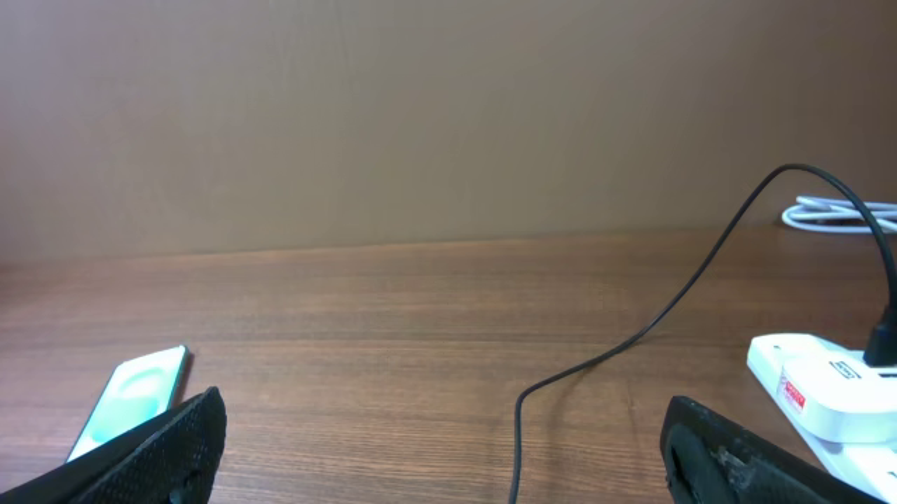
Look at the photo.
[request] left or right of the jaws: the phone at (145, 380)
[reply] I'd say left.
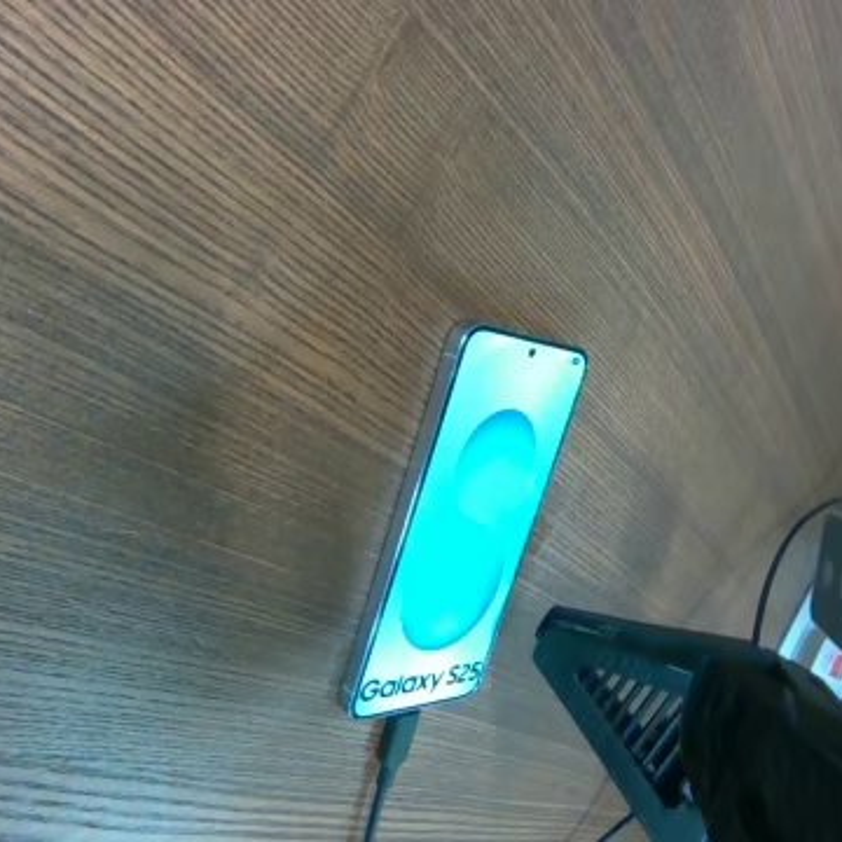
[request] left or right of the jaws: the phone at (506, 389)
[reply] I'd say right.
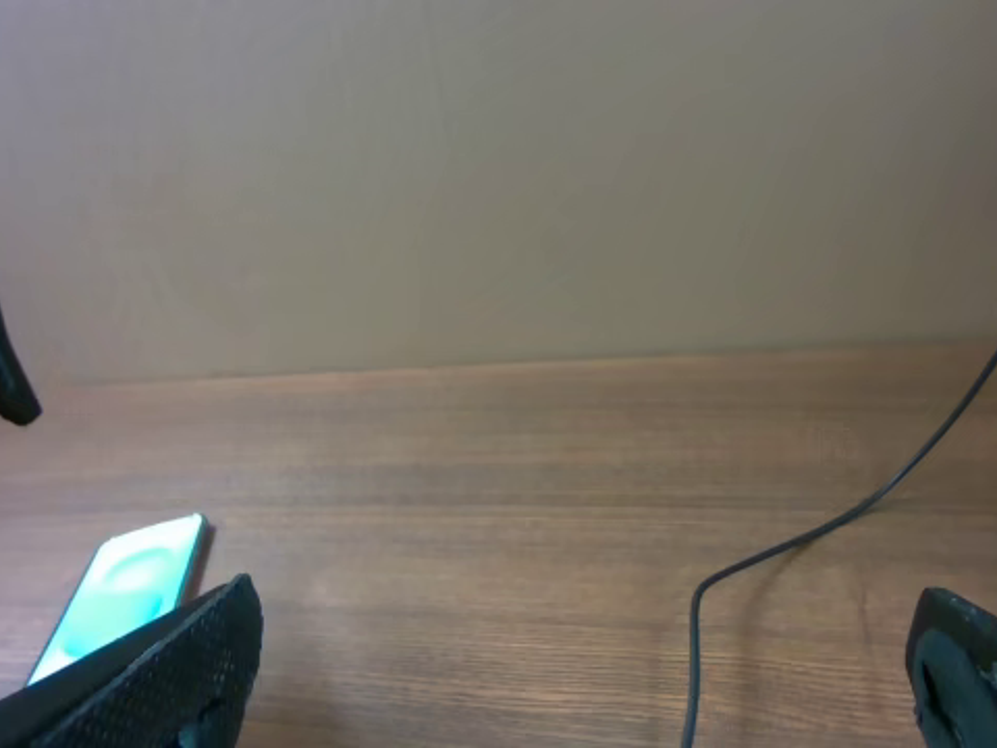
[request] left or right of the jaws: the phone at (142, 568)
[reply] I'd say left.
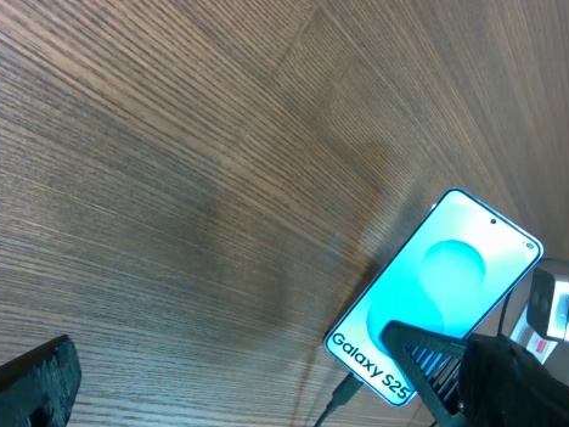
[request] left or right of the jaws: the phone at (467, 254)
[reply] I'd say right.
